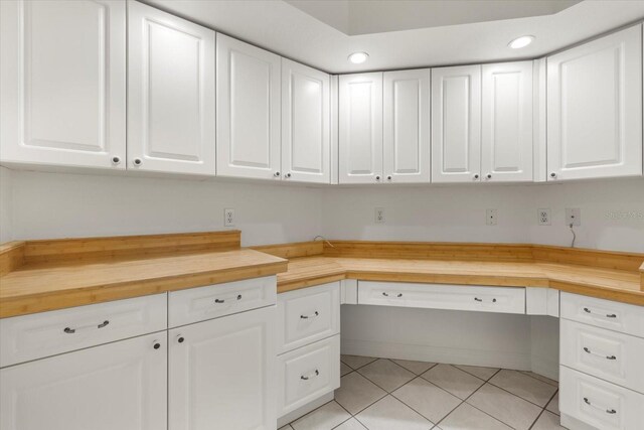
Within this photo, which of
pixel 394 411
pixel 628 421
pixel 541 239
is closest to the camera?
pixel 628 421

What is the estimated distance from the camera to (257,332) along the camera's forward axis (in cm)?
140

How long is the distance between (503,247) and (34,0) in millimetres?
2811

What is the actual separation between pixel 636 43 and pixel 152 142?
244 cm

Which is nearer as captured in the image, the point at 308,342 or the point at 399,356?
the point at 308,342

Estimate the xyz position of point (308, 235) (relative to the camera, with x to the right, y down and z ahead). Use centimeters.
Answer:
(-11, 16, 241)

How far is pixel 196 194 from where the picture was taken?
6.11 feet

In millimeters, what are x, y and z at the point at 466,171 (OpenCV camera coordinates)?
(941, -282, 1946)

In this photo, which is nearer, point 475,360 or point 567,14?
point 567,14

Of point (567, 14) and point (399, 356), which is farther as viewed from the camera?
point (399, 356)

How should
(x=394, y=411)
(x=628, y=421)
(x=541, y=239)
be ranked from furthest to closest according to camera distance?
(x=541, y=239)
(x=394, y=411)
(x=628, y=421)

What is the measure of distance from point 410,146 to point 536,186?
99 cm

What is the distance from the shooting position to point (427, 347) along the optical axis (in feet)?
7.67

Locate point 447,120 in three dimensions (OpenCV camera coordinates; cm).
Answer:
(82, -62, 196)

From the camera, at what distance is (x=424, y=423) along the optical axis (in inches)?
65.1

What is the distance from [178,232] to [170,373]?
849mm

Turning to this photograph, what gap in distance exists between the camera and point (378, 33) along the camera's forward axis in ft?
5.41

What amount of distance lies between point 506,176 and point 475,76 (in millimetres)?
676

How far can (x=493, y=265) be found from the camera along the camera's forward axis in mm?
1957

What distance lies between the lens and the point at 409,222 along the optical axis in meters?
2.36

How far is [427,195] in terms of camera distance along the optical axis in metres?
2.33

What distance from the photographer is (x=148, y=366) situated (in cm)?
111

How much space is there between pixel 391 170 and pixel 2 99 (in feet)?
6.21
